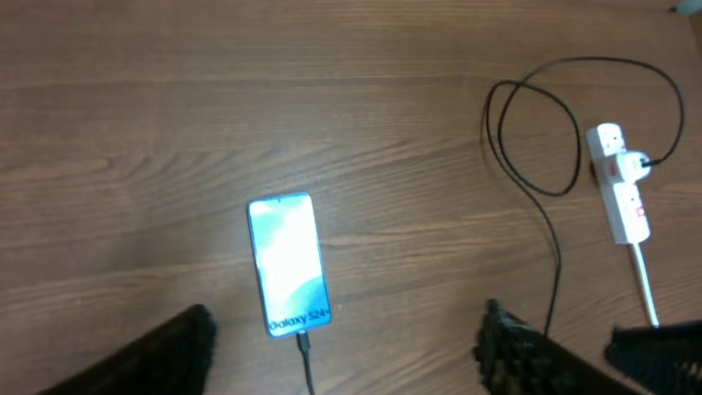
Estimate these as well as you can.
Is the phone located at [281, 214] found on the right side of the jaws from the camera's view? (yes/no)
Answer:
No
would 70 cm of forward travel leave the gripper short of the phone
(yes/no)
Answer:
No
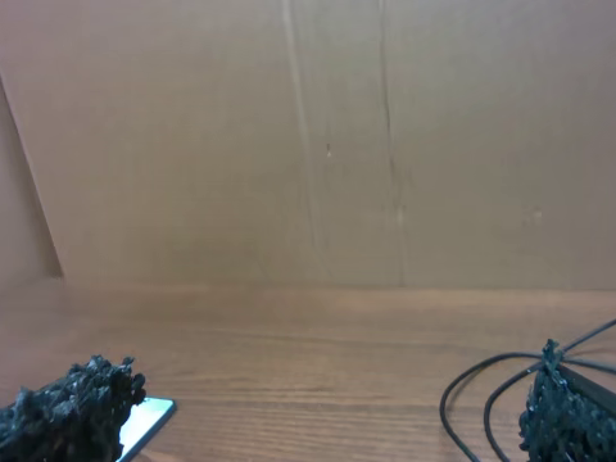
Is the phone found on the right side of the jaws from the camera's view? (yes/no)
Answer:
No
would 50 cm of forward travel leave the gripper short of the phone
(yes/no)
Answer:
No
